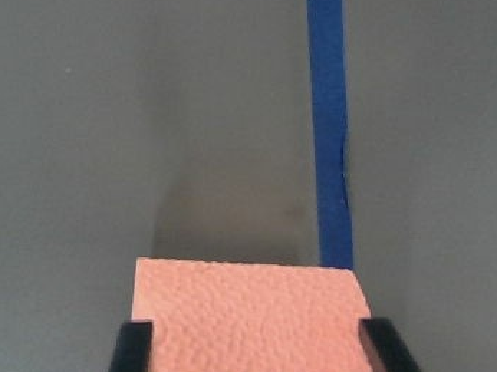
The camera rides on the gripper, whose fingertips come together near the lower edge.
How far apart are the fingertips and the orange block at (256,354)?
That's about 2.1 centimetres.

